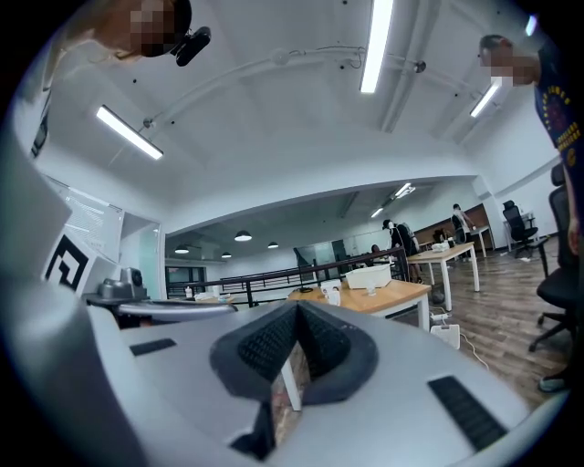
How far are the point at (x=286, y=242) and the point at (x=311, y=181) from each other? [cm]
It's about 428.3 cm.

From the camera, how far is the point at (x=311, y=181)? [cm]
That's 227.9 cm.

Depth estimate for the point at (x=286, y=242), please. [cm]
It's roughly 628.0 cm from the lens.

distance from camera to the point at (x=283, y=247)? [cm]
Somewhere near 626.2 cm.

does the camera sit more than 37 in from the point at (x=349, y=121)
yes

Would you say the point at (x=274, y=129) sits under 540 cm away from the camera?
yes

